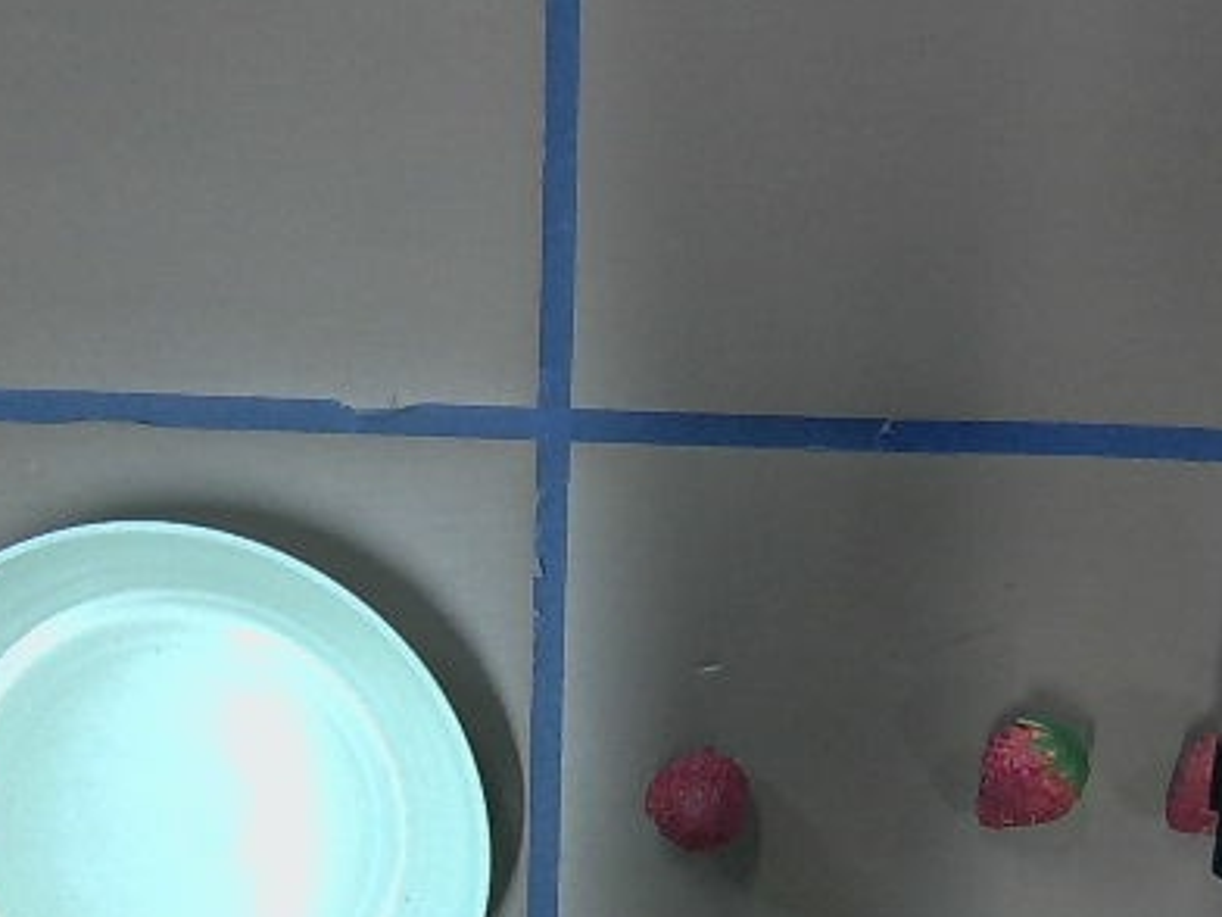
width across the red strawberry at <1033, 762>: 3.0 cm
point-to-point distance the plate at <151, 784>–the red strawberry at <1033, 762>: 26.9 cm
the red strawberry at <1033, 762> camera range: 43.1 cm
